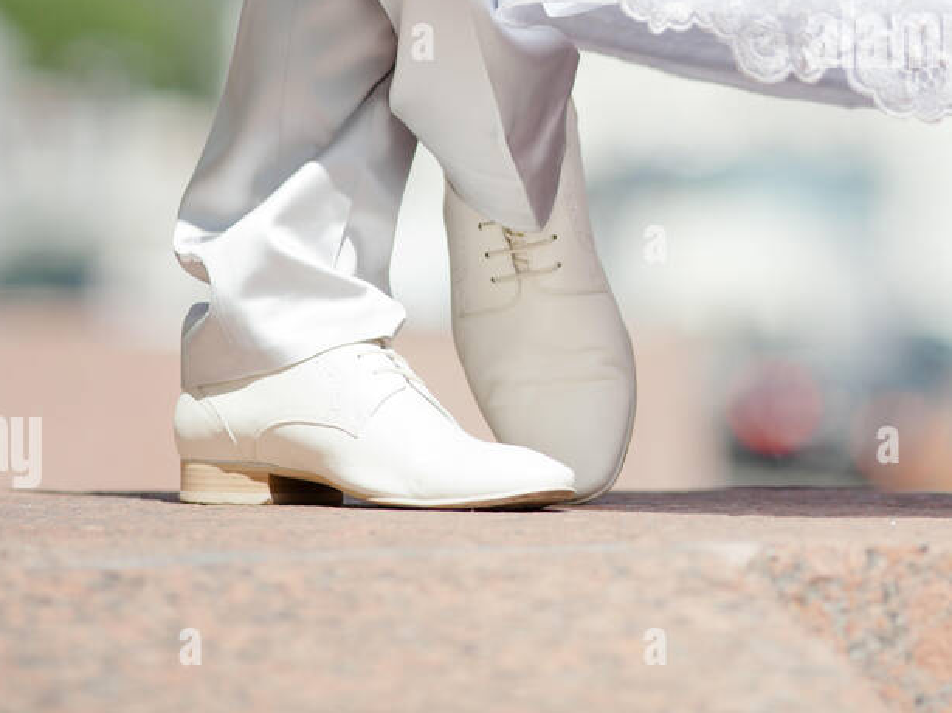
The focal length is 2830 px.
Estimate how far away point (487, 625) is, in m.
1.445
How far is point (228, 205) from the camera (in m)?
1.885
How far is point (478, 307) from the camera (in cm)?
199.4
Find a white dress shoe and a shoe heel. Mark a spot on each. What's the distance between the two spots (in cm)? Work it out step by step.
White dress shoe: pixel (351, 440), depth ≈ 181.8 cm
Shoe heel: pixel (250, 487), depth ≈ 188.5 cm
Offset in the image plane ≈ 8.9 cm
Depth offset = 188.5 - 181.8 = 6.7 cm
Distance = √(offset in the image plane² + depth offset²) = √(8.9² + 6.7²) = 11.1 cm
